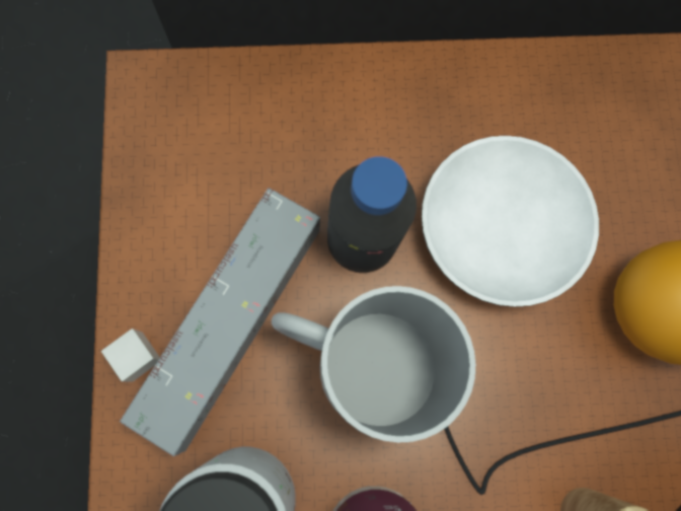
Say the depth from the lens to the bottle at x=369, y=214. roughly 35.7 cm
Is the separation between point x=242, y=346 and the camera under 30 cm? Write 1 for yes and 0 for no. 0
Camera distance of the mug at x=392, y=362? roughly 44.7 cm
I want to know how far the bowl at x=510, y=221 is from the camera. roughly 47.3 cm
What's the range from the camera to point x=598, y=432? roughly 44.3 cm
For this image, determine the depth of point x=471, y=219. roughly 47.2 cm
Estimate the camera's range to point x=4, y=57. roughly 124.7 cm
